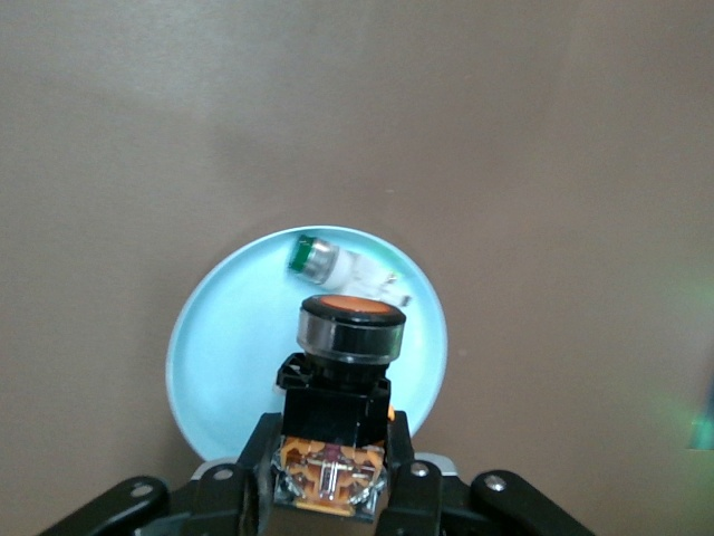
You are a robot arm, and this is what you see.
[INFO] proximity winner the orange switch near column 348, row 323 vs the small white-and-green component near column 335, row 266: the orange switch
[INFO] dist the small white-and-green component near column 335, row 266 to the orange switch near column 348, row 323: 4.9 inches
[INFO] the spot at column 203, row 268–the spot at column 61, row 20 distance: 5.8 inches
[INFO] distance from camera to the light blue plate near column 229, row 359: 11.0 inches
